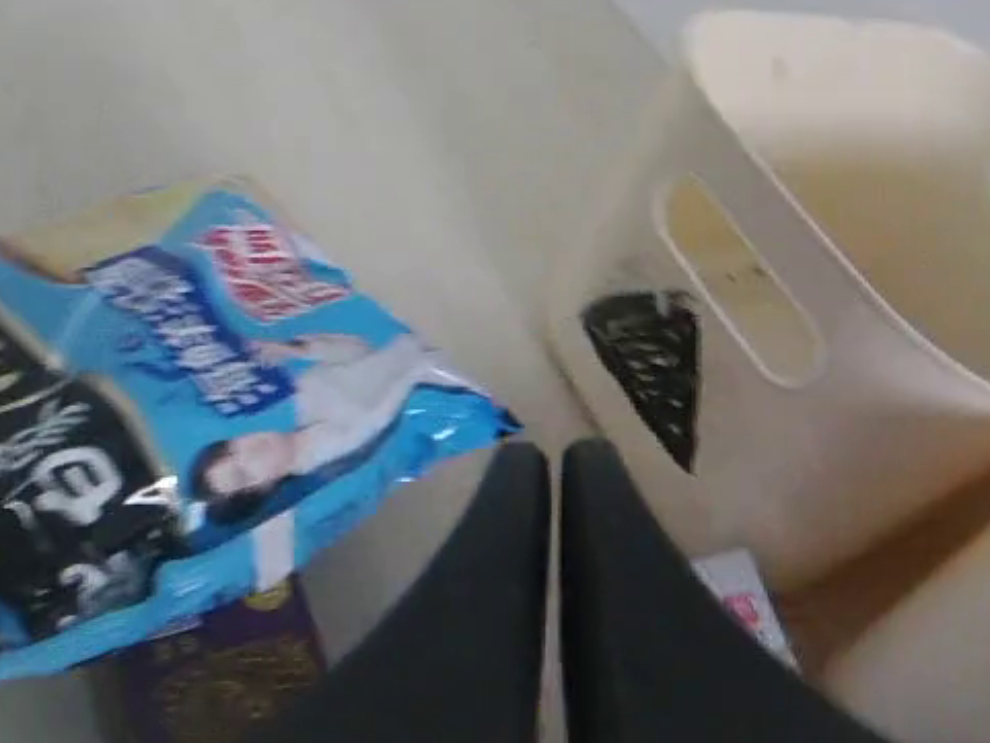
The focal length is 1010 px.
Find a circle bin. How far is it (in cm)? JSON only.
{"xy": [918, 278], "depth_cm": 53.0}
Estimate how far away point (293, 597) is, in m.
0.269
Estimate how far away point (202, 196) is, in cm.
31.6
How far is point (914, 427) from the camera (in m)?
0.308
